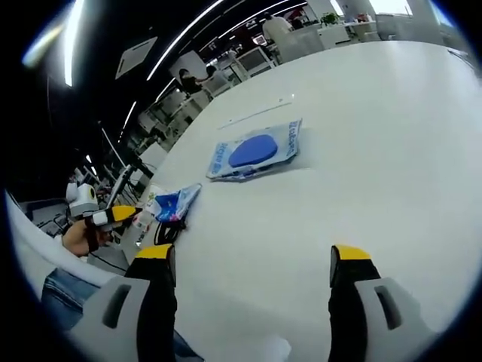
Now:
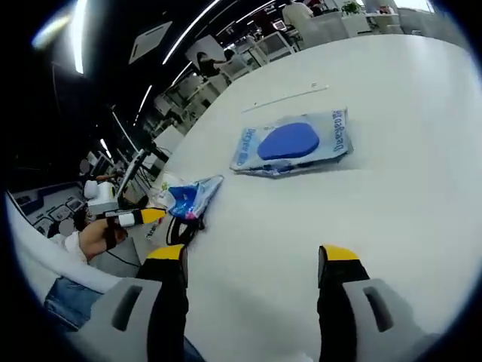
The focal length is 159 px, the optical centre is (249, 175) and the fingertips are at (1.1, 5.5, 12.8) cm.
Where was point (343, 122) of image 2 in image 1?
[296, 130]
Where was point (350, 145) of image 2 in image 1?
[298, 148]
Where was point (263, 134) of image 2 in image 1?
[234, 146]
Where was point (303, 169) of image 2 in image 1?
[263, 172]
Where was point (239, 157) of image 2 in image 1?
[213, 167]
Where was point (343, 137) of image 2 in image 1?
[294, 143]
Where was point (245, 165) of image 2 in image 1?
[219, 173]
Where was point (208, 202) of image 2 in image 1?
[189, 206]
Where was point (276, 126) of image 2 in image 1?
[245, 139]
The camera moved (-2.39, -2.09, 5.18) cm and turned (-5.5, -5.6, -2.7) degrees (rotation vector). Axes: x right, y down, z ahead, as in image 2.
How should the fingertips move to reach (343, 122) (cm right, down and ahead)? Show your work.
Same point in image 1: (296, 130)
Lens distortion: too large to triangulate
Depth by eye ≈ 18.5 cm
Right of the camera ≈ 13.0 cm
Down from the camera ≈ -7.4 cm
Offset = (right, down, depth) − fingertips = (13.0, -7.4, 18.5) − (1.1, 5.5, 12.8) = (11.9, -12.9, 5.7) cm
Would closing now pinch that exact spot? no
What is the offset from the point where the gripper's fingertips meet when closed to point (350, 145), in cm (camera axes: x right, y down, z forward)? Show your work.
Same point in image 1: (298, 148)
Lens distortion: too large to triangulate
Depth by eye ≈ 15.9 cm
Right of the camera ≈ 12.0 cm
Down from the camera ≈ -3.7 cm
Offset = (right, down, depth) − fingertips = (12.0, -3.7, 15.9) − (1.1, 5.5, 12.8) = (10.9, -9.2, 3.1) cm
Would closing now pinch that exact spot? no
